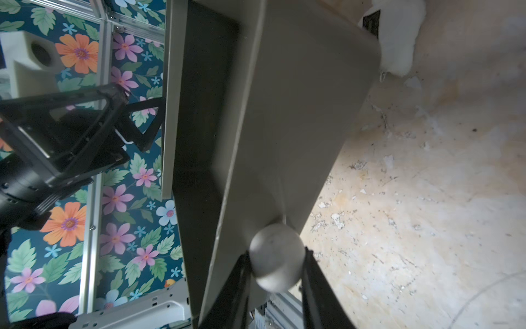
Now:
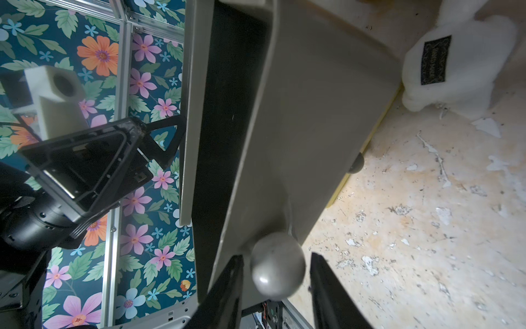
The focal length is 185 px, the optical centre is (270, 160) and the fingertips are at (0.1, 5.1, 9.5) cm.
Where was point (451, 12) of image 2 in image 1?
out of view
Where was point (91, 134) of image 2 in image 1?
[72, 97]
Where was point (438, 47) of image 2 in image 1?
[372, 19]
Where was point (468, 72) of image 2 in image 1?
[395, 39]
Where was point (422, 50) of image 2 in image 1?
[362, 23]
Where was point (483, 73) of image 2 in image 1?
[405, 39]
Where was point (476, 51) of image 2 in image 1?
[398, 21]
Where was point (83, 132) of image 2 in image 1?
[62, 94]
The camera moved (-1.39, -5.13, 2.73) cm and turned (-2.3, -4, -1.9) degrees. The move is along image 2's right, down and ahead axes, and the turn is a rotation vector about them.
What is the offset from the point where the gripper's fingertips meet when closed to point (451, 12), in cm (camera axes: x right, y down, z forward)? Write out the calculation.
In image 1: out of view, so can't triangulate
Estimated depth ≈ 14.3 cm
Right of the camera ≈ 14.1 cm
Down from the camera ≈ -10.8 cm
Offset = (right, down, depth) - fingertips = (14.1, -10.8, 14.3) - (0.1, 5.1, 9.5) = (14.0, -15.9, 4.8) cm
Between the fingers? no
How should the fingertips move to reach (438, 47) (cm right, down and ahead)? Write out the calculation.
In image 1: (372, 19)
Lens distortion: small, but non-square pixels can throw off triangulation
Estimated depth ≈ 14.5 cm
Right of the camera ≈ 13.2 cm
Down from the camera ≈ -8.3 cm
Offset = (right, down, depth) - fingertips = (13.2, -8.3, 14.5) - (0.1, 5.1, 9.5) = (13.1, -13.4, 5.0) cm
Between the fingers? no
